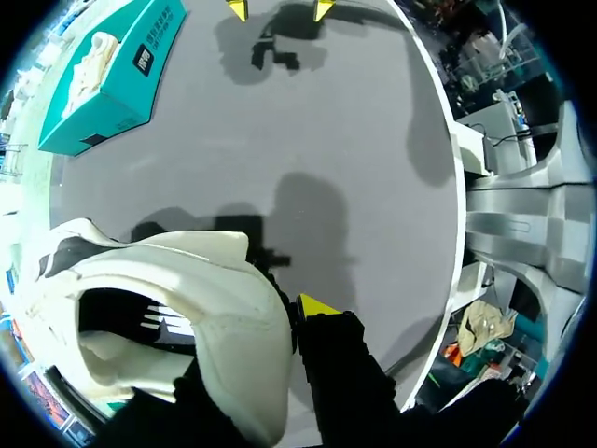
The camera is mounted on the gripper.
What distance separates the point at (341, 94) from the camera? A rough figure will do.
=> ~28 cm
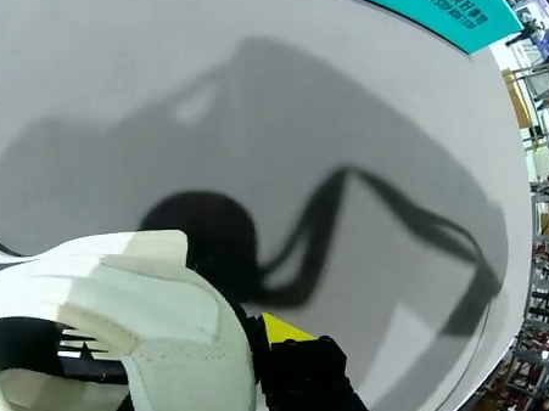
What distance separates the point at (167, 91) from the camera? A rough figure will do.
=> ~14 cm
